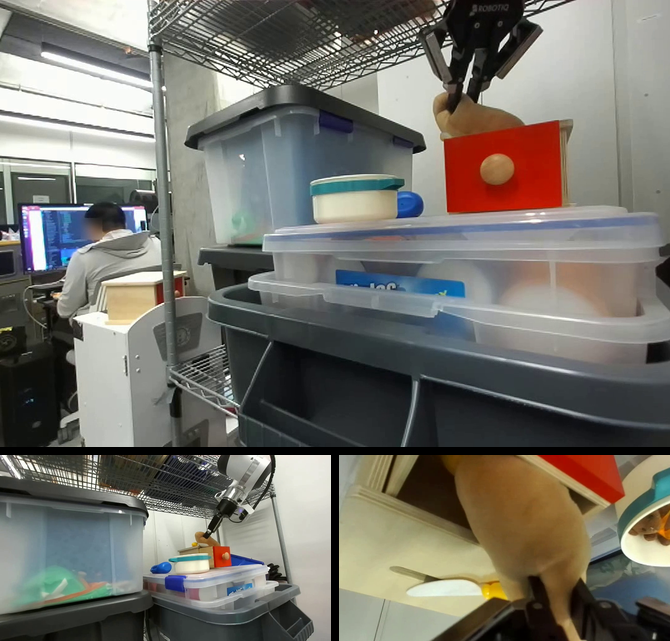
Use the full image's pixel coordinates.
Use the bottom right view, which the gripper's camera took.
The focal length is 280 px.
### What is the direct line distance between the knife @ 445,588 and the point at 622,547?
173 mm

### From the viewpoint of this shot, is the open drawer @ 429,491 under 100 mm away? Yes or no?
no

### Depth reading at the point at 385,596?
275 mm

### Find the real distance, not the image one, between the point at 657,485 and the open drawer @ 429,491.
174 mm

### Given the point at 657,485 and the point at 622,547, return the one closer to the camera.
the point at 657,485

